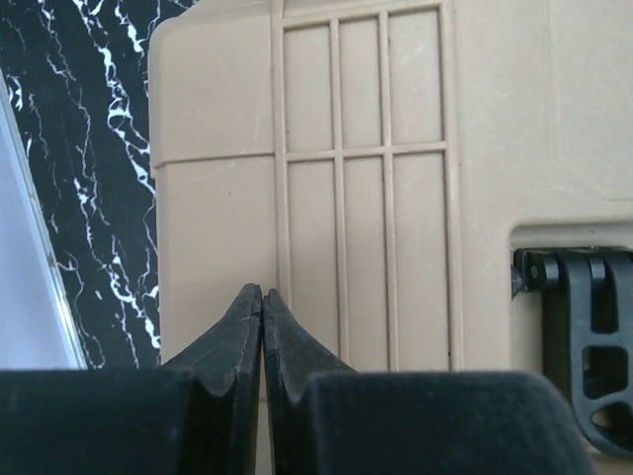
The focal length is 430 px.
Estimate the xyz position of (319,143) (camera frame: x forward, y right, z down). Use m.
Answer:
(0.142, 0.001, -0.031)

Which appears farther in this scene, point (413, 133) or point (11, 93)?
point (11, 93)

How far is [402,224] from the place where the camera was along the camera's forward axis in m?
0.139

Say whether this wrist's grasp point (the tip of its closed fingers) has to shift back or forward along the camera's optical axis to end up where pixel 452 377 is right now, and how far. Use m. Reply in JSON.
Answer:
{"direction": "back", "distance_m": 0.113}

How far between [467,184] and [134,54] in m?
0.367

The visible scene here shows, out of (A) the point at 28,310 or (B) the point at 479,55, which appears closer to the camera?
(B) the point at 479,55

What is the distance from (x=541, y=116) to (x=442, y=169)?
0.033 m

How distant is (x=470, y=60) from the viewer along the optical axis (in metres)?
0.138

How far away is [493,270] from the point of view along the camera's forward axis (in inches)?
5.46

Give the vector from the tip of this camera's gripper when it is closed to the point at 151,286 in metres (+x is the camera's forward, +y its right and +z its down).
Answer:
(0.238, -0.135, 0.027)

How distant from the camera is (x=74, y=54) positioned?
396 mm

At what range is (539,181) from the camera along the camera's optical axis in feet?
0.451

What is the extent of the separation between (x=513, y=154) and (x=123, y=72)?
375mm

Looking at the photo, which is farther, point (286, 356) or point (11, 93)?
point (11, 93)

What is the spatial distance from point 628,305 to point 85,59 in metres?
0.453

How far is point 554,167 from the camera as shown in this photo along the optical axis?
0.137m

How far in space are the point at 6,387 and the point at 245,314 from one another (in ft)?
0.271

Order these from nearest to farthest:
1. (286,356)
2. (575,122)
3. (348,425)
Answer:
(348,425) < (286,356) < (575,122)

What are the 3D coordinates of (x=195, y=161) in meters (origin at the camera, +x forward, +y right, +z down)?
(0.148, -0.043, -0.027)

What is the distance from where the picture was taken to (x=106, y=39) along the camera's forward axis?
392 millimetres

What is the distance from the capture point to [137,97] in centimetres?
38.7

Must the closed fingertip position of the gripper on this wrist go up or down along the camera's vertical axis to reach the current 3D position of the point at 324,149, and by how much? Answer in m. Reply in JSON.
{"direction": "up", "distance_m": 0.048}

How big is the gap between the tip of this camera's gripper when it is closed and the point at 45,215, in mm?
361

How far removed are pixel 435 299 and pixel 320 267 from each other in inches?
1.47

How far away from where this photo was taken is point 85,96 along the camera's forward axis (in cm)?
39.5

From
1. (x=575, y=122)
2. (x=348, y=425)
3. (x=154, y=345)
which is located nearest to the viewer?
(x=348, y=425)

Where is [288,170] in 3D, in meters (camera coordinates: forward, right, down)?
(0.143, -0.010, -0.022)
